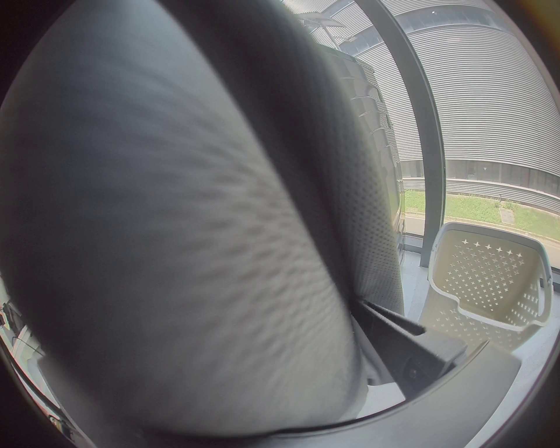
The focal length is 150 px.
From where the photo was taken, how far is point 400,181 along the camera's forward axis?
0.422 metres

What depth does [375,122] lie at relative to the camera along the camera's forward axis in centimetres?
28.0
